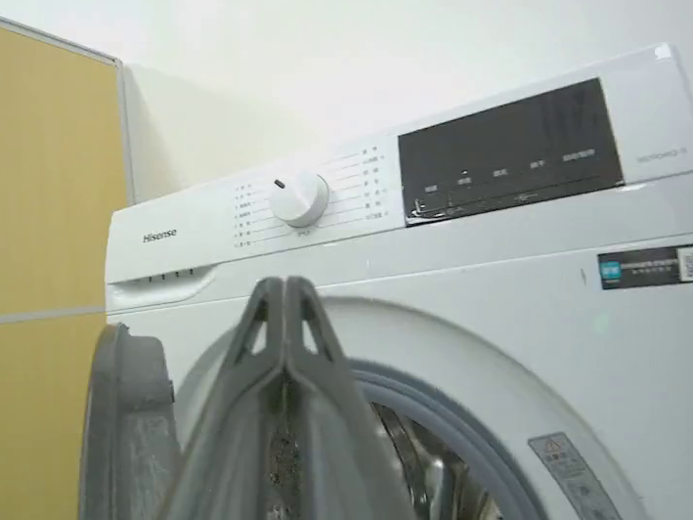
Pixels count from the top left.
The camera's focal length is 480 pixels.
(1) Where in the image do you see a Hisense logo, and how far from the camera (in centimetres)? Write missing for anything that's not in the picture.
Solution: <158, 236>, 54 cm
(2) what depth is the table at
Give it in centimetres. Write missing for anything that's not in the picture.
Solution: missing
(3) Is it pixel <560, 414> or pixel <21, 341> that's farther from the camera?
Solution: pixel <21, 341>
